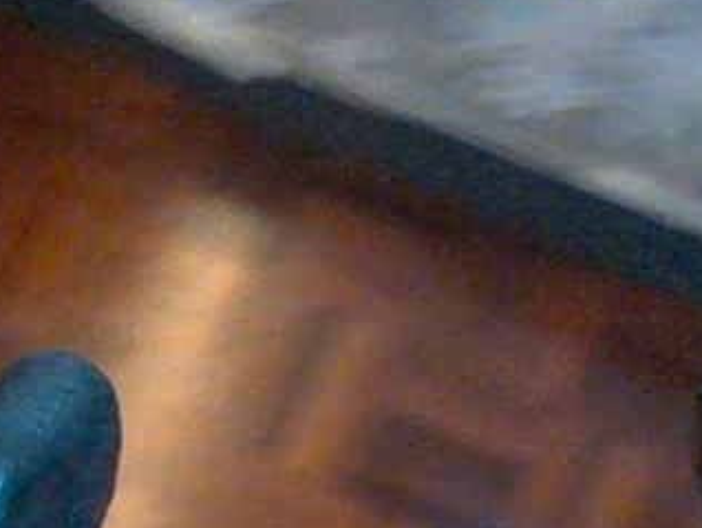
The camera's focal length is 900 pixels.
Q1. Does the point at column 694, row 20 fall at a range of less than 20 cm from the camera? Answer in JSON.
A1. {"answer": false}

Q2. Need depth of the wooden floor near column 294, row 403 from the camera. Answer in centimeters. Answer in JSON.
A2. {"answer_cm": 66.0}

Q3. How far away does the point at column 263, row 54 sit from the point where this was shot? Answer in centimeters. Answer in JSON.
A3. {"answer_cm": 50.4}

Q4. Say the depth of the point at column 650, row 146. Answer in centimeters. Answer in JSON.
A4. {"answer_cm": 42.3}

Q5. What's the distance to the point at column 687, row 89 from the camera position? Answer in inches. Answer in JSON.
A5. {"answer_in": 14.9}

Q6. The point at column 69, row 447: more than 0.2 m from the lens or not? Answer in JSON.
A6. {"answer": false}

